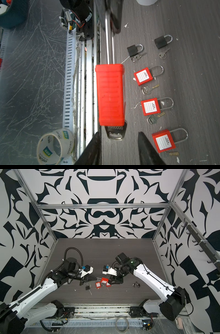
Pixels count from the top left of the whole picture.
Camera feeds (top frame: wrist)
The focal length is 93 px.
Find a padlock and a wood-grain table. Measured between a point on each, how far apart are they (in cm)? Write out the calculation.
Padlock: at (110, 94), depth ≈ 7.0 cm
Wood-grain table: at (208, 85), depth ≈ 25.3 cm
Offset in the image plane ≈ 24.8 cm
Depth offset = 25.3 − 7.0 = 18.3 cm
Distance = √(offset in the image plane² + depth offset²) = √(24.8² + 18.3²) = 30.8 cm
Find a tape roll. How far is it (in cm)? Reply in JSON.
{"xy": [55, 146], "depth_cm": 30.5}
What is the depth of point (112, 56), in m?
0.077
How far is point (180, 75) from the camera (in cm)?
27.2
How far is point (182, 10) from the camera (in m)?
0.305
